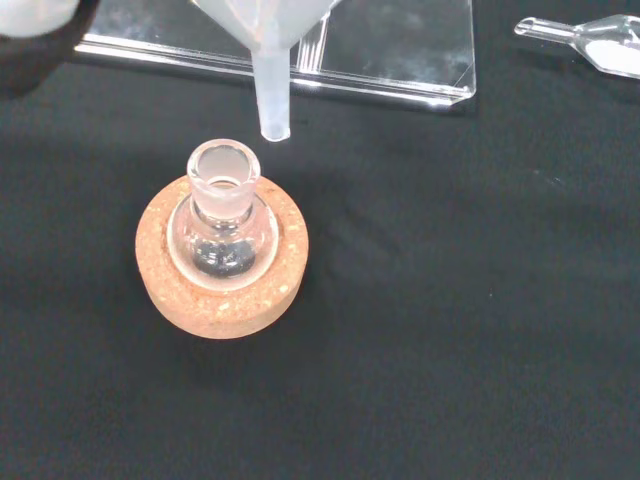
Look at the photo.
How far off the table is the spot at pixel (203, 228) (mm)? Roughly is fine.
54 mm.
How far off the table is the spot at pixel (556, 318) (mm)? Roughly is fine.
0 mm.
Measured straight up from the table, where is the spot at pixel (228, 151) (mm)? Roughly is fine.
90 mm.
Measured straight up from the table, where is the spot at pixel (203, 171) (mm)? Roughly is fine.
87 mm.
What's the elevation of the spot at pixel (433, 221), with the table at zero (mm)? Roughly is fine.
0 mm.
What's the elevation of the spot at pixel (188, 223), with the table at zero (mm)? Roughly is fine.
47 mm.
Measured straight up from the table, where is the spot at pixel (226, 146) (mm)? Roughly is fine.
91 mm.
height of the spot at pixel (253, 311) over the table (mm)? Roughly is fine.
26 mm.
